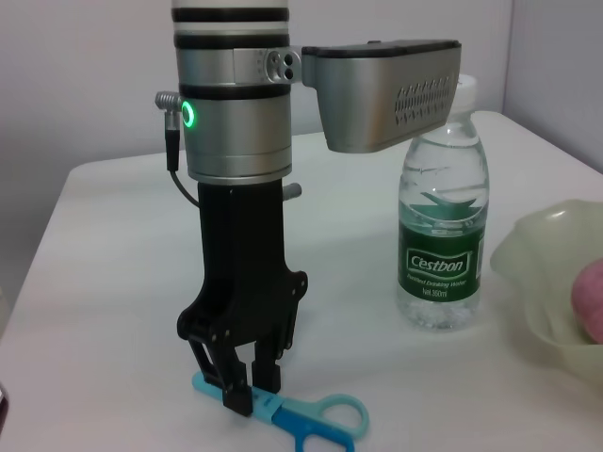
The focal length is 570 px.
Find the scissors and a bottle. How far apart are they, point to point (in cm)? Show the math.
Scissors: pixel (316, 422), depth ≈ 34.5 cm
Bottle: pixel (440, 227), depth ≈ 37.5 cm
Difference across the image ≈ 14.3 cm
Depth difference = 37.5 − 34.5 = 3.0 cm
Straight-line distance = √(difference across the image² + depth difference²) = √(14.3² + 3.0²) = 14.6 cm
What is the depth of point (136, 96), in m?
0.752
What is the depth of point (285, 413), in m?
0.351
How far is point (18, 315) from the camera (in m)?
0.471
